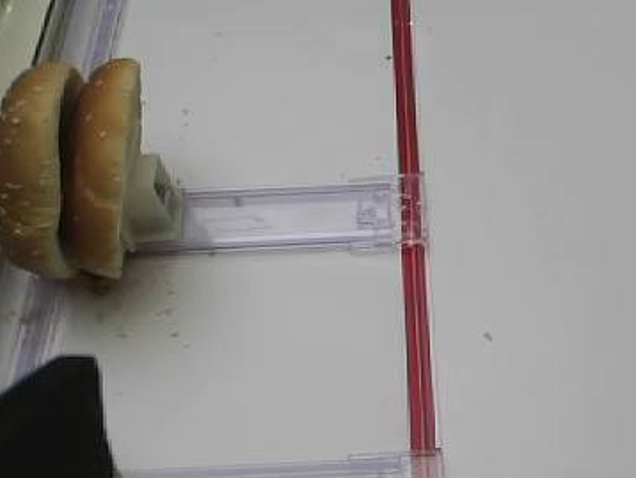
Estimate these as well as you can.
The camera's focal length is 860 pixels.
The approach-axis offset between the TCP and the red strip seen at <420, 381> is 20.5 centimeters.
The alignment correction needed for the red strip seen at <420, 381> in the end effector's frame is 0.5 centimeters to the right and 13.4 centimeters down.
